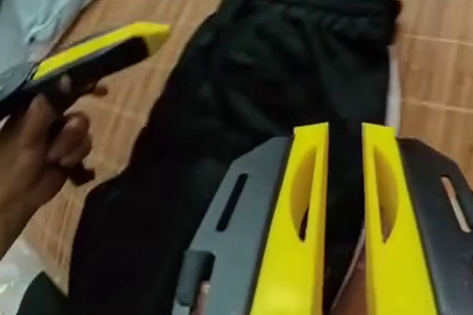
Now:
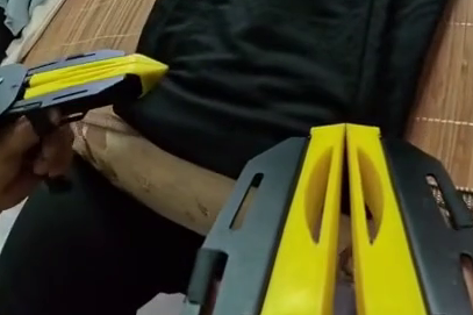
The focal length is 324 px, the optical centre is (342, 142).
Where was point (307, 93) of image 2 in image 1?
out of view
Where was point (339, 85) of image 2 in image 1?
out of view
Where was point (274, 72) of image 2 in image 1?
out of view
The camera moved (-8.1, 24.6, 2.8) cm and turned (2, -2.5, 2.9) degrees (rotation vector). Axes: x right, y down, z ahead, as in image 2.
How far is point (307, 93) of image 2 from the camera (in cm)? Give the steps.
In image 1: out of view, so can't triangulate
Depth by eye ≈ 20.4 cm
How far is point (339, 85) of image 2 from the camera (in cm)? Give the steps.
In image 1: out of view, so can't triangulate
Depth by eye ≈ 19.7 cm
